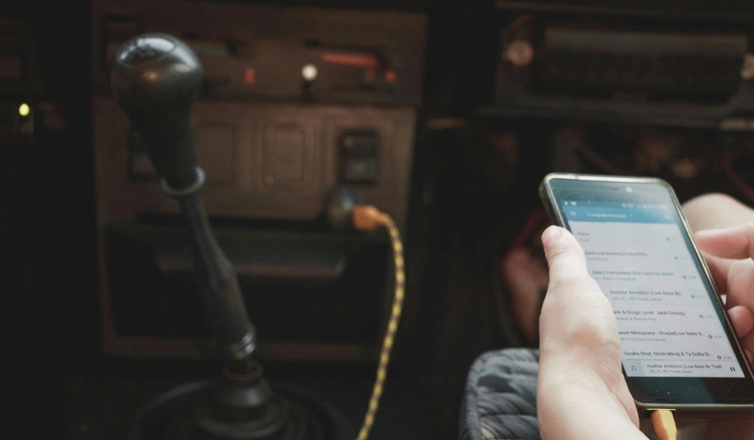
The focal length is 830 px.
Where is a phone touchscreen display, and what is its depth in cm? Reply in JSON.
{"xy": [650, 278], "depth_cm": 45.1}
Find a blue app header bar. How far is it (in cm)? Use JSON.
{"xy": [617, 212], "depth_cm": 47.3}
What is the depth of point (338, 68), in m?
0.674
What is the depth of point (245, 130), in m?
0.690
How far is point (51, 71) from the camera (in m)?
0.661
